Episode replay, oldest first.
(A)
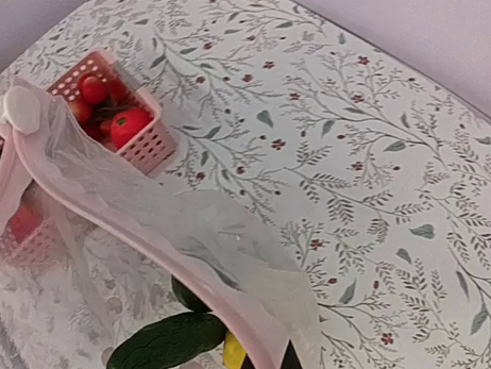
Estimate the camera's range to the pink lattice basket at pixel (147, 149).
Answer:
Around 45.1cm.
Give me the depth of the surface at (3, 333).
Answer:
Approximately 42.9cm.
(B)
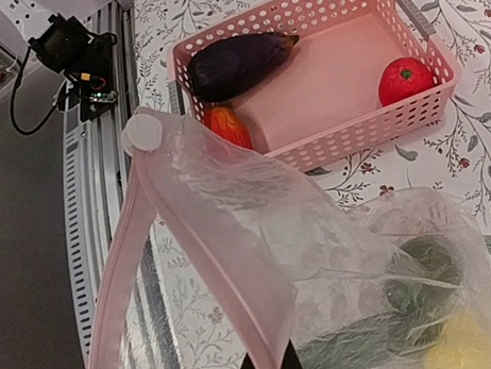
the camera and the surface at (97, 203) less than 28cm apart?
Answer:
No.
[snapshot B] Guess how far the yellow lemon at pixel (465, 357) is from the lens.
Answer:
Roughly 22.1cm.
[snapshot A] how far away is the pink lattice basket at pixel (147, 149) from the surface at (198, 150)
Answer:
7.4cm or so.
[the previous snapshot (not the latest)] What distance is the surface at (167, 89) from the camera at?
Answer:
54.9cm from the camera.
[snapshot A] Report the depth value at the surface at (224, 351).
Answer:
Looks like 35.5cm.
